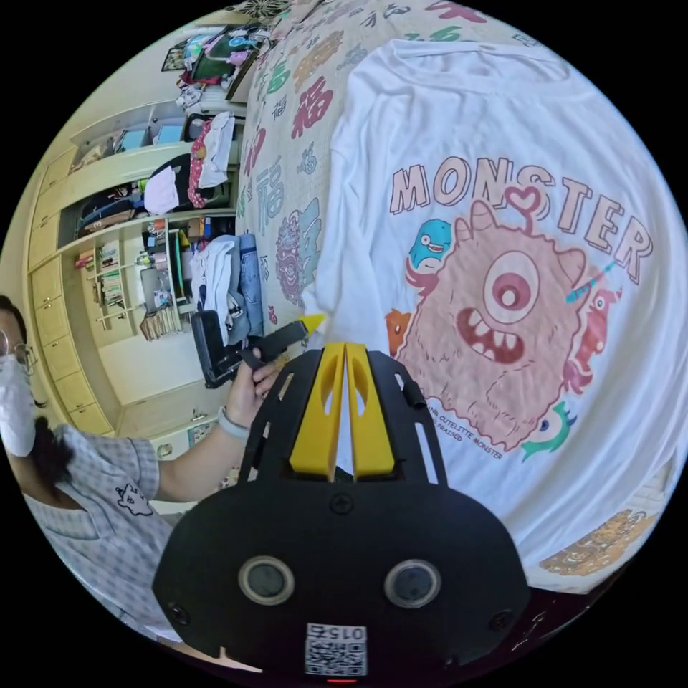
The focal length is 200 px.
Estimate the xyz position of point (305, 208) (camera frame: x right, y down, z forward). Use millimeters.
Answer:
(-59, -209, 254)

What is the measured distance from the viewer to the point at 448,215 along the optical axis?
0.120 meters

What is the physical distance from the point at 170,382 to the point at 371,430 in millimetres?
3074

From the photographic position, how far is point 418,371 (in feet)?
0.598

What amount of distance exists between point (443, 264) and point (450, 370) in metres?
0.086

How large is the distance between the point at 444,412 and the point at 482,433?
1.59 inches

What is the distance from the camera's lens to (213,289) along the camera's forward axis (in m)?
0.379

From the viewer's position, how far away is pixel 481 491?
14.7 cm

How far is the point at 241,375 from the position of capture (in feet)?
0.806

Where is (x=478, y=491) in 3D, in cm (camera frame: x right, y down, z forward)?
(13.7, 14.7, 15.0)

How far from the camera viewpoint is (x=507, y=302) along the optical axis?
10.8 cm

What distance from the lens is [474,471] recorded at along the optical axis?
0.495ft

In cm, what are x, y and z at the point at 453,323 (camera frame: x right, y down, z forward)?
(8.5, -2.0, 14.5)

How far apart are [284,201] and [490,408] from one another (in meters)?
0.417

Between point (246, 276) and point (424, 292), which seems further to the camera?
point (246, 276)

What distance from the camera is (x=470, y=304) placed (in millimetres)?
130

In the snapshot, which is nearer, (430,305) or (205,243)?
(430,305)

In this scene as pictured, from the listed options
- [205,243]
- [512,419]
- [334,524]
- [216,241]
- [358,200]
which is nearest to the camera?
[334,524]

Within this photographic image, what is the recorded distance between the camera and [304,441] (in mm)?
66

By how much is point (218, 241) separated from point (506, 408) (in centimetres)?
58.9

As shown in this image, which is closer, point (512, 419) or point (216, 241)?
point (512, 419)

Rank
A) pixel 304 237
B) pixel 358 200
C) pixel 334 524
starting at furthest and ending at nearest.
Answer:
1. pixel 304 237
2. pixel 358 200
3. pixel 334 524

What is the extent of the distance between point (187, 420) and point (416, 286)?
8.220 ft
